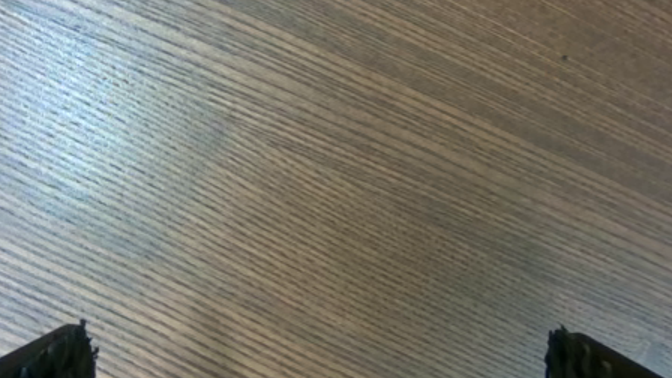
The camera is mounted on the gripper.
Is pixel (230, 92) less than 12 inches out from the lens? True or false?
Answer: True.
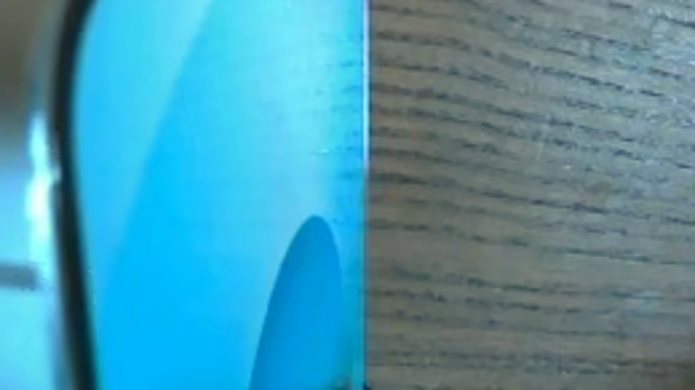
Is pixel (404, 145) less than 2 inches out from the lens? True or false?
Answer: False.
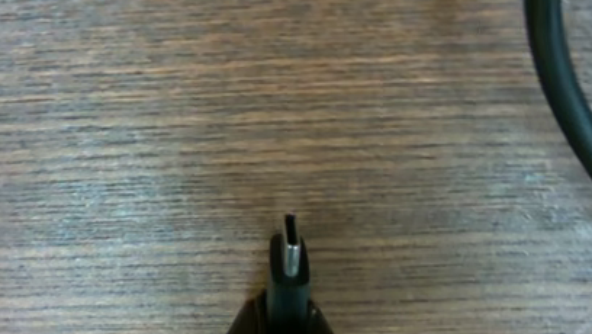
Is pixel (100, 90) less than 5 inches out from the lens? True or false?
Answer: True.
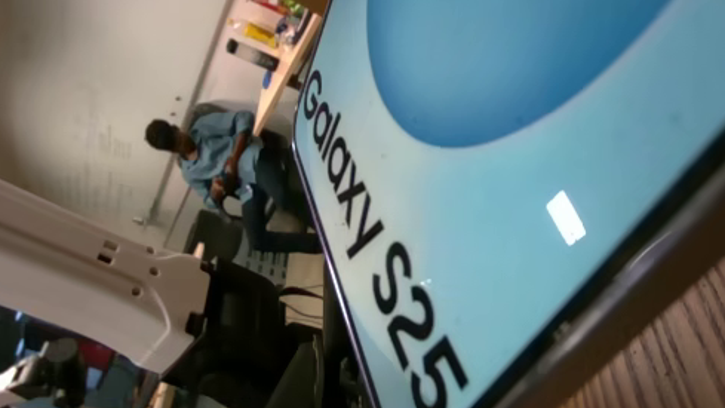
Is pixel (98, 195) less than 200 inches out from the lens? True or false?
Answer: True.
